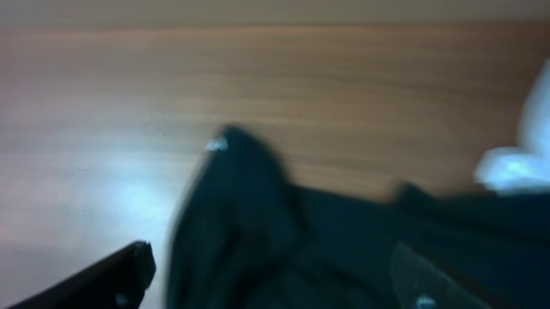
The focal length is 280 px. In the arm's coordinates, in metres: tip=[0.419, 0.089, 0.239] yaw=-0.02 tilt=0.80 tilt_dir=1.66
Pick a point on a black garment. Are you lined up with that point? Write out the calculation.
Black garment: pixel (285, 245)
Where the gripper would land if lowered straight down: (297, 258)
Gap right in the image ≈ -0.013 m
Gap up in the image ≈ 0.015 m
Image right, in the arm's axes = (cos(yaw), sin(yaw)) = (cos(-0.02), sin(-0.02)) = (1.000, -0.020)
Image up, in the arm's axes = (-sin(yaw), cos(yaw)) = (0.020, 1.000)
Move = gap right * image right + gap up * image up = -0.013 * (1.000, -0.020) + 0.015 * (0.020, 1.000) = (-0.013, 0.015) m
New position = tip + move = (0.419, 0.089) + (-0.013, 0.015) = (0.406, 0.104) m
Length of the move = sqrt((-0.013)^2 + 0.015^2) = 0.01985 m
Lined up (within 0.02 m)? 0.01985 < 0.02, so yes
